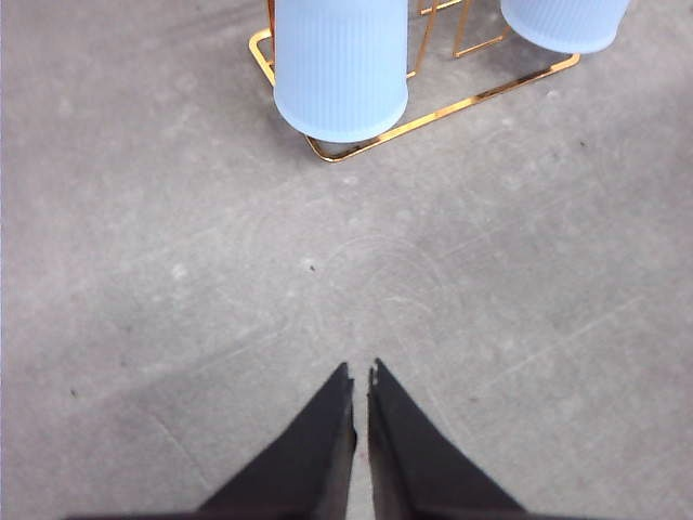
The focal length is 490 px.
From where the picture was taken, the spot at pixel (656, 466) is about 0.267 metres away.
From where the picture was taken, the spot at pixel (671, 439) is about 0.273 metres away.
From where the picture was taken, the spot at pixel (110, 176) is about 0.325 metres away.
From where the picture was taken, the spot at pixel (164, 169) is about 0.329 metres away.
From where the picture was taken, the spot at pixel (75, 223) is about 0.309 metres away.
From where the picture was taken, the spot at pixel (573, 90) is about 0.380 metres away.
